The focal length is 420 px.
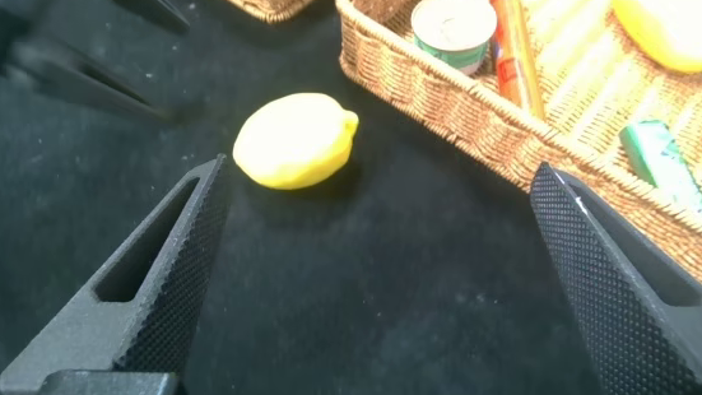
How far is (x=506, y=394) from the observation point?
0.798 feet

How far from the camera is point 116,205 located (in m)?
0.312

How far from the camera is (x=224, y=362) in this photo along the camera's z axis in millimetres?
259

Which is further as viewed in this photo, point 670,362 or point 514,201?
point 514,201

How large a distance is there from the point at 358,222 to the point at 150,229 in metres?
0.211

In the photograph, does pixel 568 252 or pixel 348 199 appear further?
pixel 348 199

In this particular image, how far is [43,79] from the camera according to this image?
0.221 meters

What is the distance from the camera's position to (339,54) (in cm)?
37.3

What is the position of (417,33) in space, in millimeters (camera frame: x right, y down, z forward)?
(52, -127, 320)

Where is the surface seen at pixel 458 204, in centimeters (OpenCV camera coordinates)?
(7.8, 0.5, 30.1)

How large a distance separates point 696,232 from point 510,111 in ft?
0.402

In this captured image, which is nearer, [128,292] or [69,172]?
[128,292]

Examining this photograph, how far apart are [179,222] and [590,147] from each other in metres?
0.322

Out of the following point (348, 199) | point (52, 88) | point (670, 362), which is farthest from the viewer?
point (348, 199)

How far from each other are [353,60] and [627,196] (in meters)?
0.218

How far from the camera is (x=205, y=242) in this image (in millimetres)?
107

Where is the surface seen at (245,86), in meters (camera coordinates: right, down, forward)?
(-0.092, -0.098, 0.361)

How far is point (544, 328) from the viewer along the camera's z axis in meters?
0.259

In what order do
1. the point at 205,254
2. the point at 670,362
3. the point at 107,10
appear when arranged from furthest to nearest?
the point at 107,10 → the point at 205,254 → the point at 670,362

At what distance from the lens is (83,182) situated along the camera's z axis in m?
0.321

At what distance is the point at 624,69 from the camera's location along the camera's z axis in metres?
0.355

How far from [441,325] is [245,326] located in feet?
0.415

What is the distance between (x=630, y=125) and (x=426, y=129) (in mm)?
148
